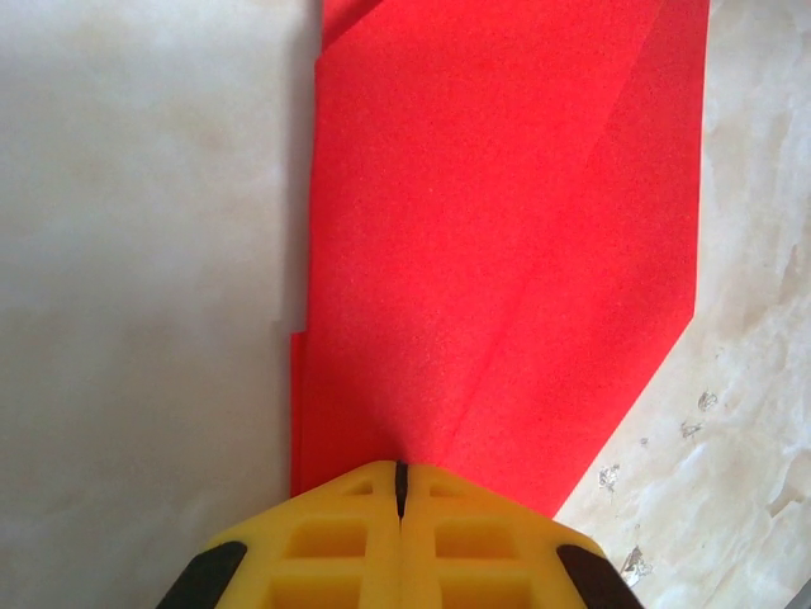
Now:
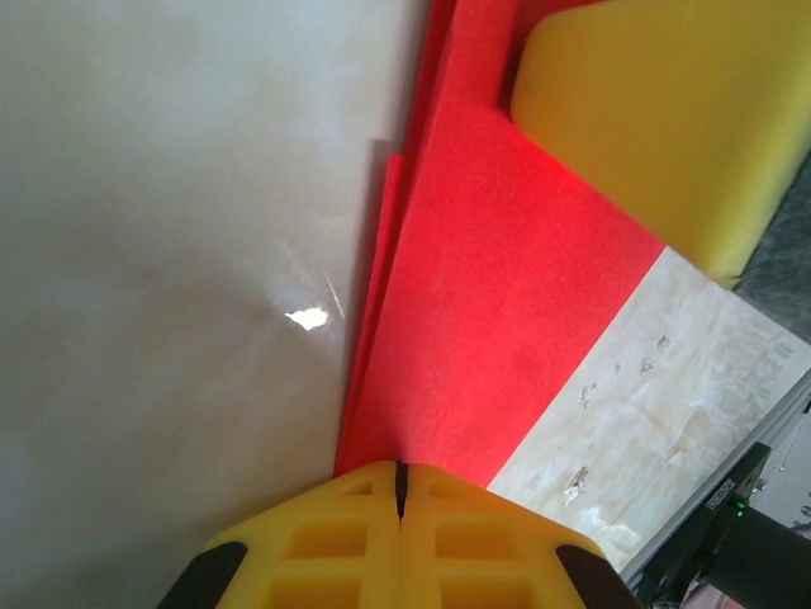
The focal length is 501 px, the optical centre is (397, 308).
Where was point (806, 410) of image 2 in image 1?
out of view
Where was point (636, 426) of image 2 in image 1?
[702, 492]
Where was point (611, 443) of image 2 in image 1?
[669, 516]
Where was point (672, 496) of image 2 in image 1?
[803, 554]
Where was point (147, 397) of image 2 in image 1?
[88, 592]
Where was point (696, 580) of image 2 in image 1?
out of view
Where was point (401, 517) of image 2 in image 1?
on the gripper
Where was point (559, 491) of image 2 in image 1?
hidden
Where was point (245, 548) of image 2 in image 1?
on the gripper
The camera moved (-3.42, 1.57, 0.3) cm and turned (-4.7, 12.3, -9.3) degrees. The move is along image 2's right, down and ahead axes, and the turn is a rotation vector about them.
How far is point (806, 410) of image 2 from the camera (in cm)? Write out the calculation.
Match in image 1: out of view, so can't triangulate
Depth ≈ 55.9 cm
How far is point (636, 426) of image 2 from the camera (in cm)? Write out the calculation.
Match in image 1: (702, 492)
Lens distortion: small
Corrected for the turn = (702, 492) rotated by (4.7, -12.3, 9.3) degrees = (539, 465)
Shift in x = 539 - 636 = -97 px
Pixels from centre = 539 - 397 = 142 px
Depth = (focal length * move right - pixels from centre * move ahead) / shift = (501 * (-3.42) - 142 * 0.3) / (-97) = (-1713.42 - 42.6) / (-97) = -1756.02 / (-97) = 18.1 cm
